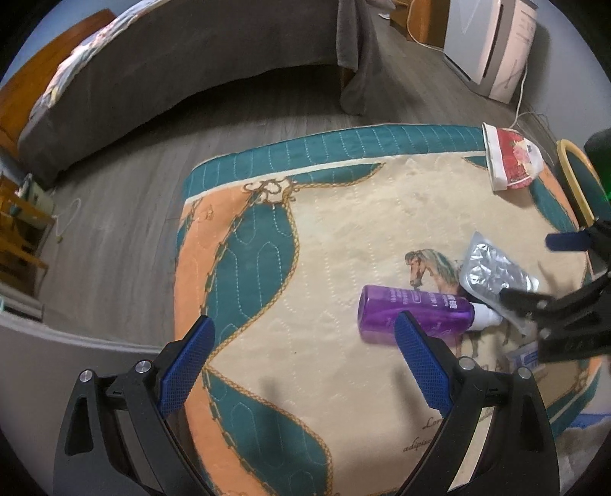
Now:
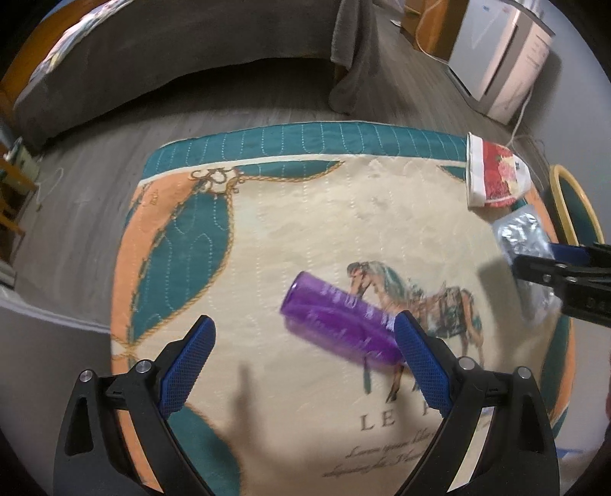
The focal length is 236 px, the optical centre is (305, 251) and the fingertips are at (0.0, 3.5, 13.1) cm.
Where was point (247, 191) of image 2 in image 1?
[303, 198]
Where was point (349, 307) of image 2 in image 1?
[417, 303]
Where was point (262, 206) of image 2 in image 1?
[320, 211]
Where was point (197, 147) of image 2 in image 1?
[242, 161]
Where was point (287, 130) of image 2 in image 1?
[327, 139]
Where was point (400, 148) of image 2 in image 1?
[428, 146]
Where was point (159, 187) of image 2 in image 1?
[212, 202]
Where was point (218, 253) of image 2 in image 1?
[287, 259]
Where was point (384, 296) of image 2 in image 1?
[438, 278]
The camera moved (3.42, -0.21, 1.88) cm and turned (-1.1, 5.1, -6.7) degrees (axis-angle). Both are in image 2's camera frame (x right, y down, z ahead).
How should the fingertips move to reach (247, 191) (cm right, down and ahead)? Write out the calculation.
In image 1: (303, 198)
Lens distortion: too large to triangulate
Estimated depth ≈ 18.9 cm
Right of the camera ≈ -4.9 cm
Down from the camera ≈ -5.0 cm
From the fingertips = (right, down, depth) - fingertips = (-4.9, -5.0, 18.9) - (0.0, 3.5, 13.1) = (-4.9, -8.5, 5.8) cm
Between the fingers? no
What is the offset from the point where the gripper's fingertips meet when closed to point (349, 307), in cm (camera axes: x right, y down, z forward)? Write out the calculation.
In image 1: (417, 303)
Lens distortion: too large to triangulate
Estimated depth ≈ 13.5 cm
Right of the camera = (x - centre x) · depth / focal length = (349 - 305) · 13.5 / 236 = 2.5 cm
Down from the camera = (y - centre y) · depth / focal length = (307 - 251) · 13.5 / 236 = 3.2 cm
From the fingertips = (right, down, depth) - fingertips = (2.5, 3.2, 13.5) - (0.0, 3.5, 13.1) = (2.5, -0.3, 0.4) cm
Between the fingers? maybe
